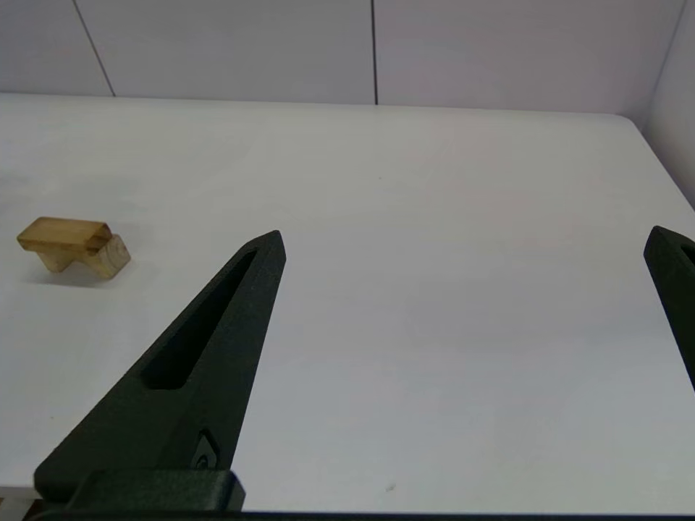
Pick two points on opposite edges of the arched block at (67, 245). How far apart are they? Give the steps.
True size ~ 9.4 cm
Endpoints: (18, 240), (128, 253)
Apparent size = sqrt((128 - 18)**2 + (253 - 240)**2) = 111 px
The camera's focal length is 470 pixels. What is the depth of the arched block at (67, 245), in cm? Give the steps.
Depth = focal length * true size / apparent size = 470 * 9.4 / 111 = 39.8 cm
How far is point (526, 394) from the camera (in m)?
0.338
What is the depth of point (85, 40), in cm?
63.9
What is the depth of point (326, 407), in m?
0.327
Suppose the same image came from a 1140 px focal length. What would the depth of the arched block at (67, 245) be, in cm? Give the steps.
Depth = focal length * true size / apparent size = 1140 * 9.4 / 111 = 96.5 cm
